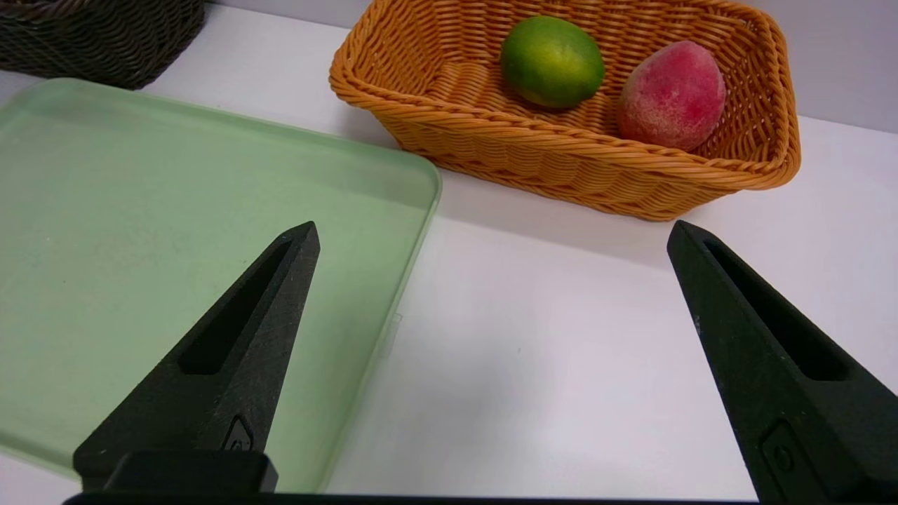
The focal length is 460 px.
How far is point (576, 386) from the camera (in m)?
0.271
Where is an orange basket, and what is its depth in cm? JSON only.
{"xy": [416, 60], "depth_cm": 38.5}
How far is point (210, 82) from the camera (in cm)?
42.0
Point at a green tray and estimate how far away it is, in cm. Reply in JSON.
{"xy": [154, 184], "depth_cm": 34.7}
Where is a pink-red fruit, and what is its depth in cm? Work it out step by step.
Pixel: (675, 90)
Edges: (626, 83), (723, 103)
Apparent size = √((723 - 626)² + (103 - 83)²) = 99 px
Physical size ≈ 6.6 cm
Distance from the camera = focal length × physical size / apparent size = 460 × 6.6 / 99 = 30.7 cm
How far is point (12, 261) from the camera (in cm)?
30.9
